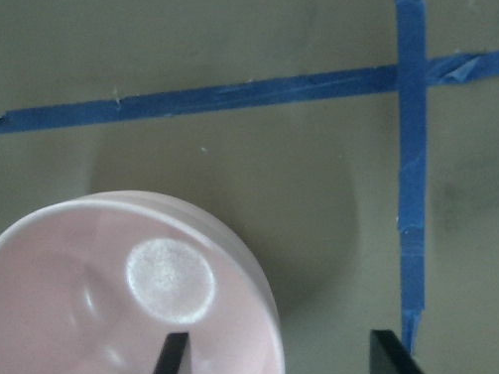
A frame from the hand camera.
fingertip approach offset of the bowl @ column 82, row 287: 5.4cm
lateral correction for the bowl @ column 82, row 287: left by 8.8cm
